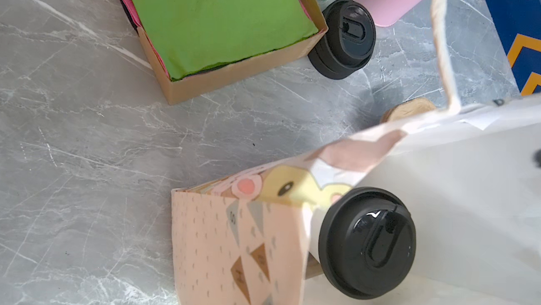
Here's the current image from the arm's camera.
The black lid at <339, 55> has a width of 6.7 cm.
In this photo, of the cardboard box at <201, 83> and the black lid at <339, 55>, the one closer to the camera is the cardboard box.
